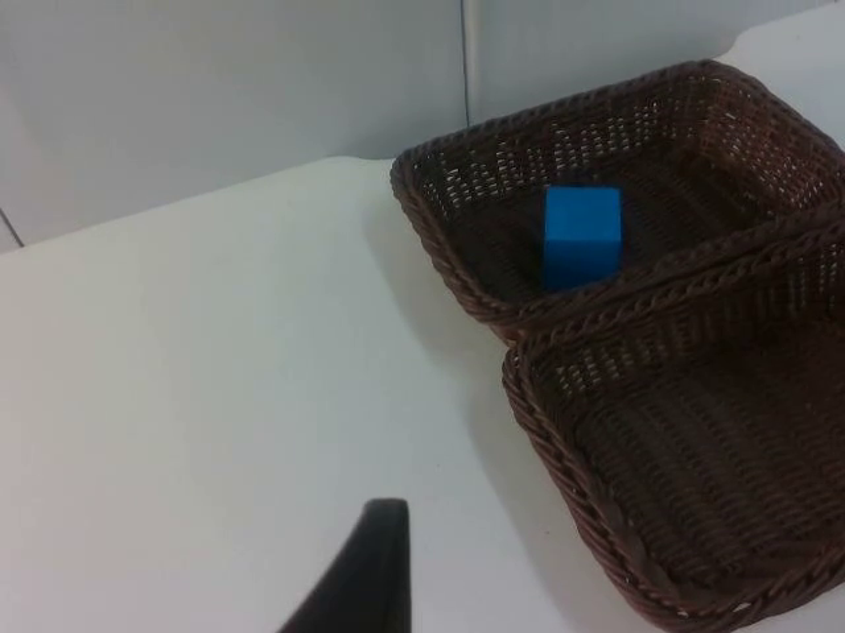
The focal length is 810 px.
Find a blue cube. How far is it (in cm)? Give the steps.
Location: (582, 247)
Opposite edges: (544, 239), (621, 239)
Apparent size = 621 - 544 = 77 px
Physical size ≈ 4.9 cm
Distance from the camera = focal length · physical size / apparent size = 810 · 4.9 / 77 = 51.5 cm
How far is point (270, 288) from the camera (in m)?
0.615
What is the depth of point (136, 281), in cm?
63.2
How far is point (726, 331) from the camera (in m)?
0.517
